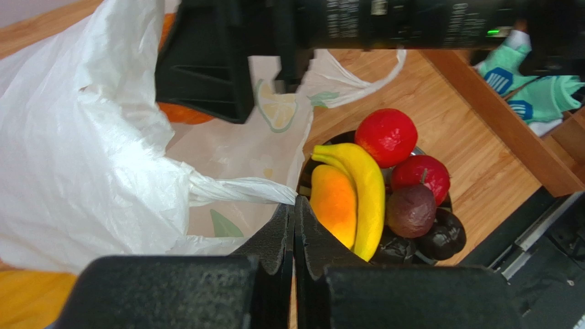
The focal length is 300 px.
Would a 4 in slot accommodate the dark fruit at [411, 207] widthwise?
A) Yes
B) No

A

The banana at [352, 156] — depth?
A) 15 in
B) 34 in
C) 23 in
D) 51 in

A

Out of the dark fruit at [411, 207] and the bag at [102, 183], which is closer in?
A) the dark fruit
B) the bag

B

